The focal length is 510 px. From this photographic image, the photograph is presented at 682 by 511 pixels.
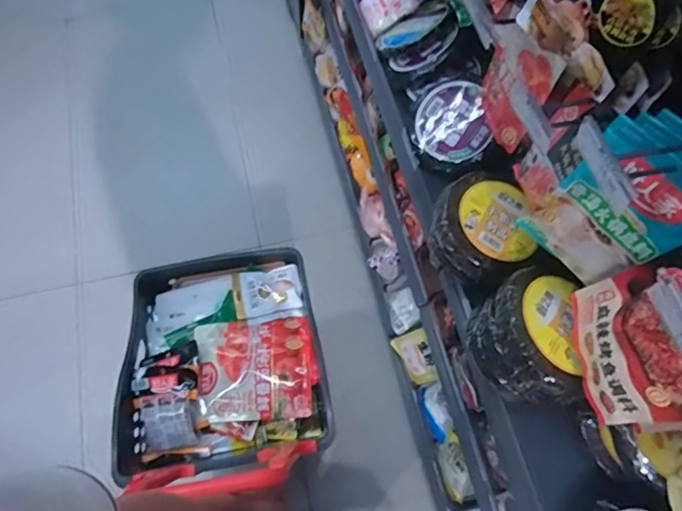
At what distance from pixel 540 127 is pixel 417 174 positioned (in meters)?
0.486

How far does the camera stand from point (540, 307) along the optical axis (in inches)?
30.45

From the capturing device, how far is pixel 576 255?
721mm

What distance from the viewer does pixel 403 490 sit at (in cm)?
142.6

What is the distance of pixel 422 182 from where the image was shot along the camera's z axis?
109.6cm

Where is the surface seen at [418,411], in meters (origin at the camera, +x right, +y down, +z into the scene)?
(0.218, 0.440, 1.437)

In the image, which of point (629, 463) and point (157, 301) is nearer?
point (629, 463)

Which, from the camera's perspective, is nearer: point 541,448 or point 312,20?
point 541,448

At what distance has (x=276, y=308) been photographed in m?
1.148

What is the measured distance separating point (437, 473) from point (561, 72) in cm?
100.9

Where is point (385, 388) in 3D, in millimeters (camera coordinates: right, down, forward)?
(129, 388, 1487)

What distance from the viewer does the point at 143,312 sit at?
1163 mm

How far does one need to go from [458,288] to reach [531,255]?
15.8cm

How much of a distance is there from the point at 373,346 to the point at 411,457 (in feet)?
1.104

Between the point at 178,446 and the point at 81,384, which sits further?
the point at 81,384

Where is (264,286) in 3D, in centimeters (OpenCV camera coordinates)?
(-17.3, 7.1, 116.4)

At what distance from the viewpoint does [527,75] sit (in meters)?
0.834

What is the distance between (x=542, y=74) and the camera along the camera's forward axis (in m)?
0.803

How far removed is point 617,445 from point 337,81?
136.8cm

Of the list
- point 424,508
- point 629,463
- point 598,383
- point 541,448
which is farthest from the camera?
point 424,508

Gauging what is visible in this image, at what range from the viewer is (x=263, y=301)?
1.151 meters

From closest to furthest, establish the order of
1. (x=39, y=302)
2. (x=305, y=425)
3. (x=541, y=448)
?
(x=541, y=448)
(x=305, y=425)
(x=39, y=302)

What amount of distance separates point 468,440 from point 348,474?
0.423 m
